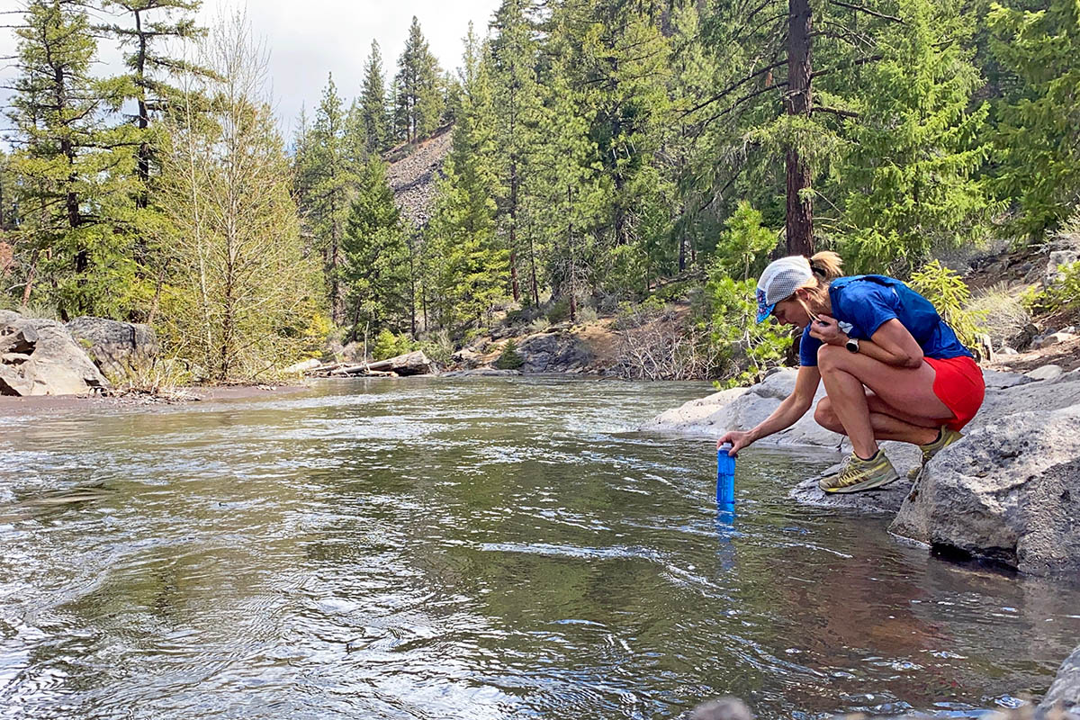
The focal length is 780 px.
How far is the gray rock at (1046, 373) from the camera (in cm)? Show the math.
Edges: (1025, 376), (1062, 368)
Actual span ≈ 35.8 cm
Span in pixels = √((1062 - 1025)² + (376 - 368)²) = 38 px
Depth = focal length · actual span / span in pixels = 780 · 35.8 / 38 = 734.8 cm
